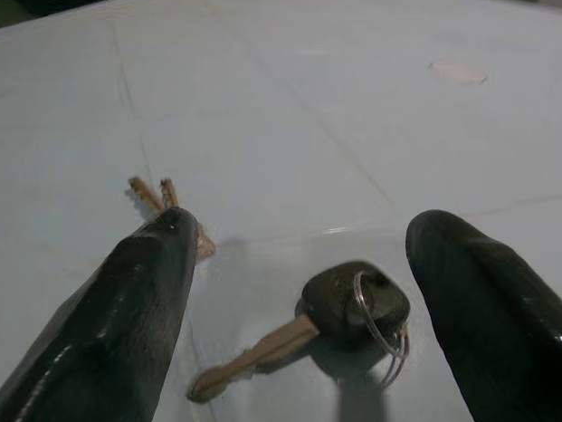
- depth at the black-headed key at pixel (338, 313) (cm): 11
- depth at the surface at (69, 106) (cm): 21
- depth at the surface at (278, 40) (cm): 33
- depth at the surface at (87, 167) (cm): 17
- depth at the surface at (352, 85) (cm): 26
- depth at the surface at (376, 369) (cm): 11
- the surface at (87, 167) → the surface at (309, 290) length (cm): 12
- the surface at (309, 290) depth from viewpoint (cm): 12
